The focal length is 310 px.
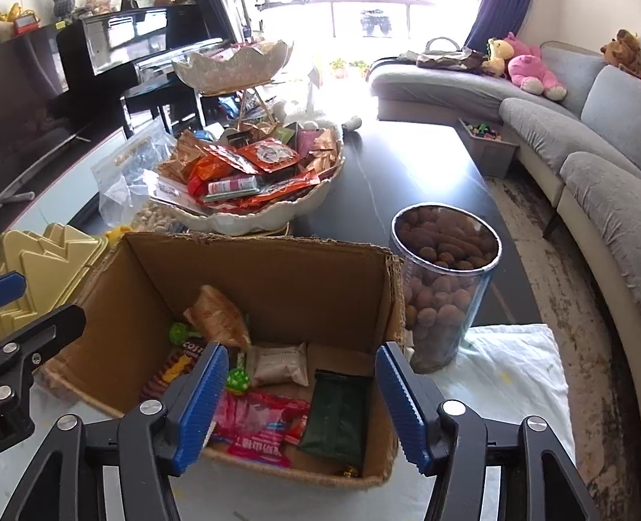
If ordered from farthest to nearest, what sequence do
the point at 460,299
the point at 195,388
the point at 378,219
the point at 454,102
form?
the point at 454,102 > the point at 378,219 > the point at 460,299 > the point at 195,388

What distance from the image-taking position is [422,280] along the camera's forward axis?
0.221 m

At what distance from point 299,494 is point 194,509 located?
9.9 cm

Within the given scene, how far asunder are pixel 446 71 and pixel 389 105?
435mm

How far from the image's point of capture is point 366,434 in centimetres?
22.3

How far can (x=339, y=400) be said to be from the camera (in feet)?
0.816

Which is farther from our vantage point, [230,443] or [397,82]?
[397,82]

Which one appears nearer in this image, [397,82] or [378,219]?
[378,219]

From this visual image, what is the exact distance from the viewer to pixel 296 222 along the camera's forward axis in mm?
478

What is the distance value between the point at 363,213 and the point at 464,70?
66.88 inches

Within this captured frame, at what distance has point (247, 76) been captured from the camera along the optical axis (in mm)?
362

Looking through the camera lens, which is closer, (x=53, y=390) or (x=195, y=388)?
(x=195, y=388)

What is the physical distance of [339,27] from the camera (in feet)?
9.976

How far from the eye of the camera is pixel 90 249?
293mm

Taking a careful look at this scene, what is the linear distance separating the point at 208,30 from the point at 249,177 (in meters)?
2.428

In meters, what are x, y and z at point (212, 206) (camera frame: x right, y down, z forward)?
(-0.143, -0.072, 0.384)

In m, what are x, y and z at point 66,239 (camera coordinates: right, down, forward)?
(-0.297, -0.026, 0.268)

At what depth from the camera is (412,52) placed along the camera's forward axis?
1561mm

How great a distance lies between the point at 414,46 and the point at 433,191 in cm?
367.1

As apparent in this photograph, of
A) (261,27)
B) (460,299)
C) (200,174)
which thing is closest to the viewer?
(460,299)

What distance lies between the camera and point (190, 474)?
215mm

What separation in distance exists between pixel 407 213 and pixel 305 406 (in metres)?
0.194

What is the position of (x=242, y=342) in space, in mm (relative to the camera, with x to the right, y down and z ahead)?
(-66, 69, 248)
